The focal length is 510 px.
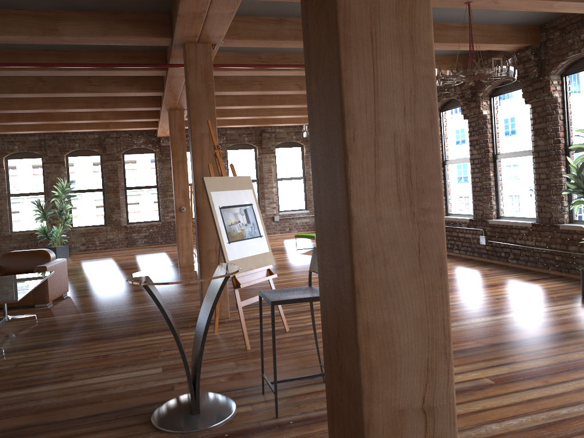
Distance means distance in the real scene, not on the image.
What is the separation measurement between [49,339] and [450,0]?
530 cm

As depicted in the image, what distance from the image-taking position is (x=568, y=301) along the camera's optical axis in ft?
17.8

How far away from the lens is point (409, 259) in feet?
4.55

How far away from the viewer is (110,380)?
3951mm

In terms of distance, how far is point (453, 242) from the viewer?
9192 millimetres

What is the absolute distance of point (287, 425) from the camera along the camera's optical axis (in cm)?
301

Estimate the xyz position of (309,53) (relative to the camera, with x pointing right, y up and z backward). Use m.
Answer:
(0.05, 0.44, -1.55)

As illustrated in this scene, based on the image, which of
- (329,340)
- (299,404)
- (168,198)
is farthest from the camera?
(168,198)

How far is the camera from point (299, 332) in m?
4.94

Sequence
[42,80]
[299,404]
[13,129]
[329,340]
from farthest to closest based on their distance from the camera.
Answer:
1. [13,129]
2. [42,80]
3. [299,404]
4. [329,340]

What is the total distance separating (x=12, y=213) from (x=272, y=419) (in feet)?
41.9

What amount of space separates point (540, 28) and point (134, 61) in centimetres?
549

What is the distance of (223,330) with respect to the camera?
17.0 ft

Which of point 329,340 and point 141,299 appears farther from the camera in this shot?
point 141,299

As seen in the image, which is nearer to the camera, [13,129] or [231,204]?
[231,204]

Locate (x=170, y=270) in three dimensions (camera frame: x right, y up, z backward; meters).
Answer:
(-0.81, -0.50, -3.37)

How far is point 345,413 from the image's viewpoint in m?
1.46

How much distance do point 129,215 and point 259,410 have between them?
1195cm

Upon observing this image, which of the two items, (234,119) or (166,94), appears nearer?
(166,94)

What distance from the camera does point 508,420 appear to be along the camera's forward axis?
114 inches

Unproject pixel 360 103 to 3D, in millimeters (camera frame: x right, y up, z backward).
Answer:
(182, 246, -1347)

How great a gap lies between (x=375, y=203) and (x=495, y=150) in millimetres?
7529

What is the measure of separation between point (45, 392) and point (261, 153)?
11768 millimetres
